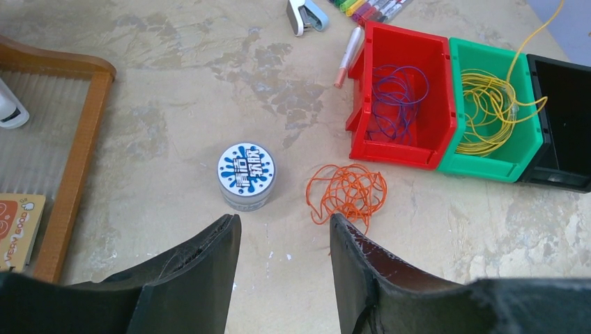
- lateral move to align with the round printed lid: Left 0.050 metres
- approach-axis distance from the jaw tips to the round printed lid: 0.135 metres
